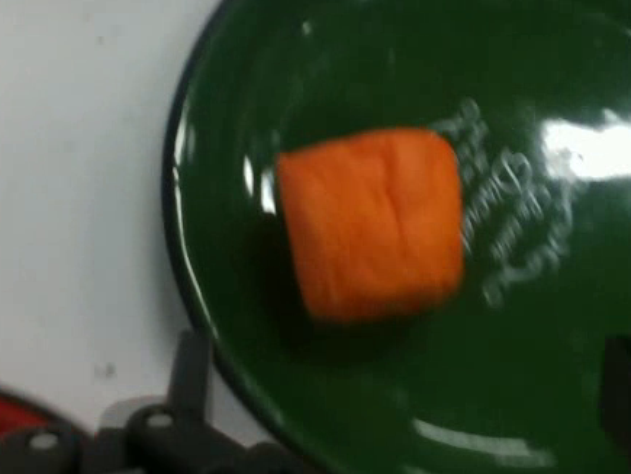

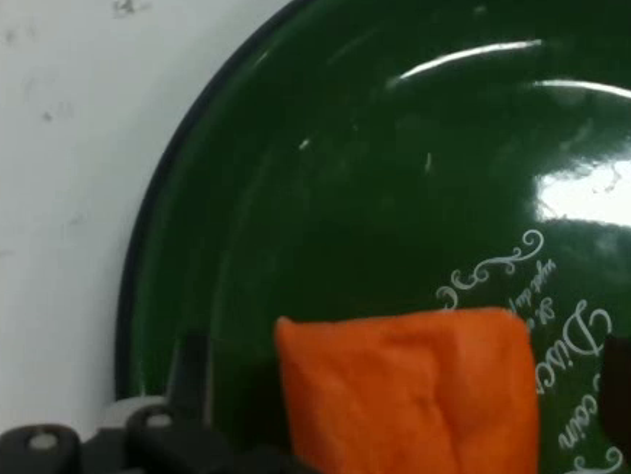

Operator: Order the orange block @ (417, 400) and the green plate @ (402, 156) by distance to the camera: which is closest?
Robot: orange block
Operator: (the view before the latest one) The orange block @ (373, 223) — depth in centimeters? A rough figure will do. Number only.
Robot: 26
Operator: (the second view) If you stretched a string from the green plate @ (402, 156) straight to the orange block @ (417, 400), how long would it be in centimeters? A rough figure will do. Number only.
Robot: 8
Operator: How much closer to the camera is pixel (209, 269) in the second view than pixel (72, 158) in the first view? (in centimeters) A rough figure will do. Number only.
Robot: 9
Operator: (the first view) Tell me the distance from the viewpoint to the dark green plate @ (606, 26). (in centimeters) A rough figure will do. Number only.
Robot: 32
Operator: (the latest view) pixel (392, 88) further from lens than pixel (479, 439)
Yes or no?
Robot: Yes
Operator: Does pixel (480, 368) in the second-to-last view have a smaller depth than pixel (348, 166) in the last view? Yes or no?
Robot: No
